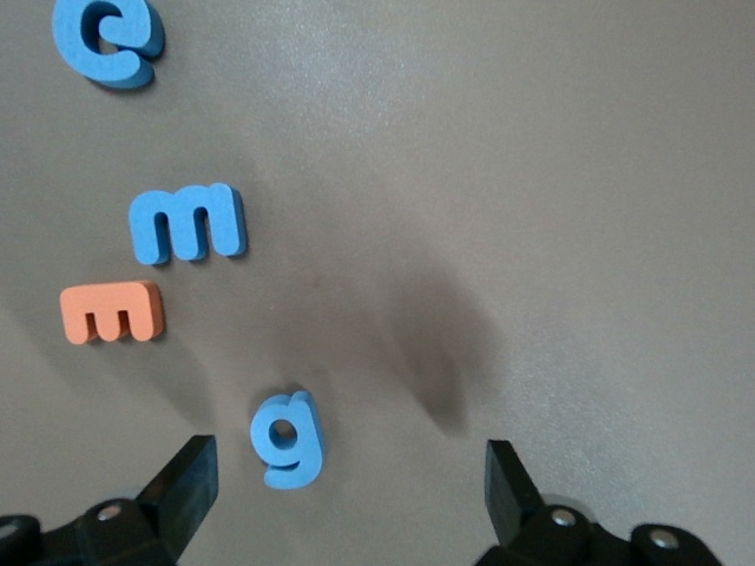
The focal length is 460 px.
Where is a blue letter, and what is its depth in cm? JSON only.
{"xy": [291, 459], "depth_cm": 16.2}
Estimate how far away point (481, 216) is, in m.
0.16
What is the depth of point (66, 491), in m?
0.17
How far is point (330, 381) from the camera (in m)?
0.17
